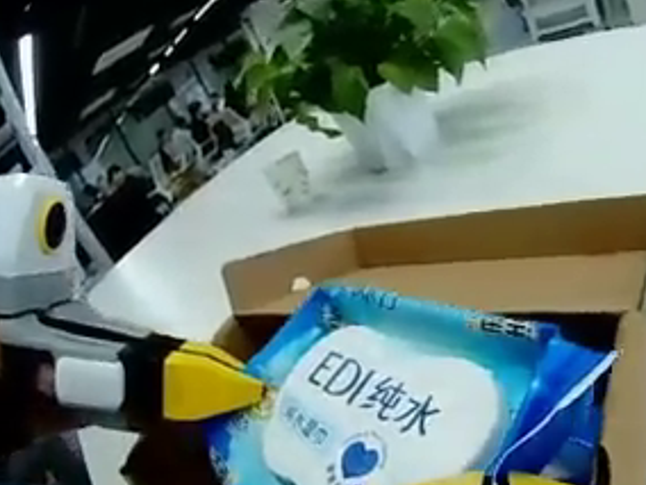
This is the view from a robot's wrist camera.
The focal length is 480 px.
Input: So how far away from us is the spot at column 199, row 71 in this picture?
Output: Approximately 6128 mm.
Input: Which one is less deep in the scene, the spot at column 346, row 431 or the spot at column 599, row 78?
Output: Looks like the spot at column 346, row 431.
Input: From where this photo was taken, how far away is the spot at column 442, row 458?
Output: Estimated at 127 mm.
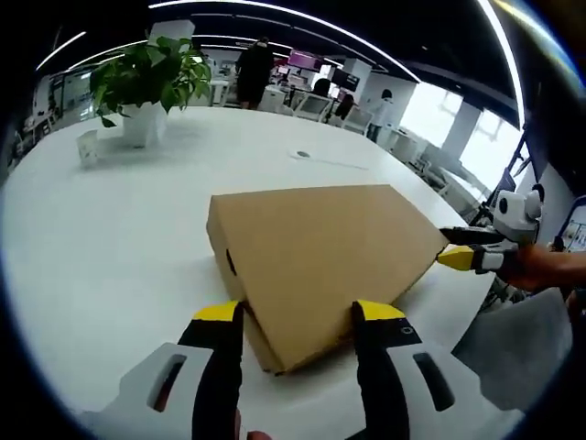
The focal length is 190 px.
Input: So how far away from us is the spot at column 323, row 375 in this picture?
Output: Approximately 148 mm.
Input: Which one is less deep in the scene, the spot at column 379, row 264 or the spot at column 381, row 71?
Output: Looks like the spot at column 379, row 264.
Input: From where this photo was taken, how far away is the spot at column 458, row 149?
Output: Estimated at 3387 mm.
